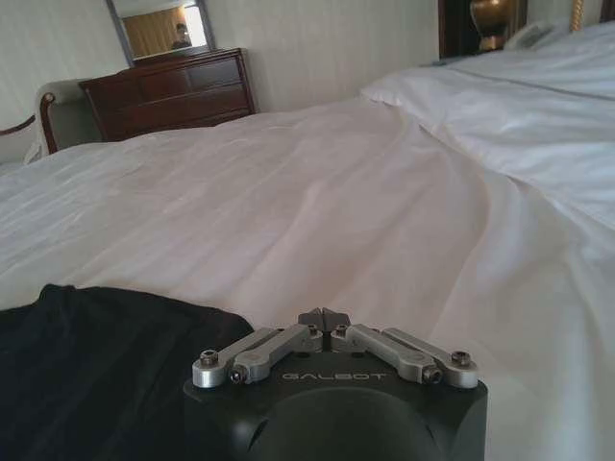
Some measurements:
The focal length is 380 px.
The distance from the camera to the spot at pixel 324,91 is 313 cm.
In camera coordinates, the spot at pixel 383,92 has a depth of 110 cm.
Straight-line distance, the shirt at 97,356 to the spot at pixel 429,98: 77 cm.
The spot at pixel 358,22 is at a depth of 292 cm.
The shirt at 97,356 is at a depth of 30 cm.
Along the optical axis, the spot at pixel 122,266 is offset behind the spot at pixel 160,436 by 21 cm.
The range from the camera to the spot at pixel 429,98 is 80 cm.
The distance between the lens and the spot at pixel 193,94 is 266 cm.
